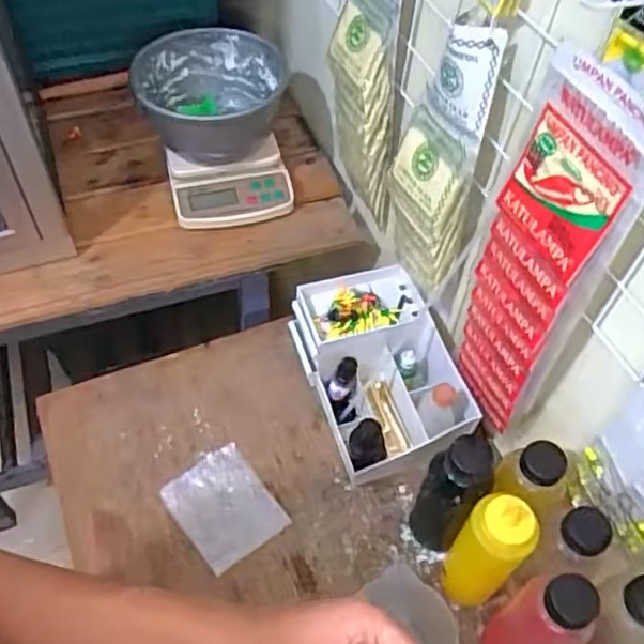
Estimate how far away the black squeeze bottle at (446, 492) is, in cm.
68.6
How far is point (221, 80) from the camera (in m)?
0.838
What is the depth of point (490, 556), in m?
0.626
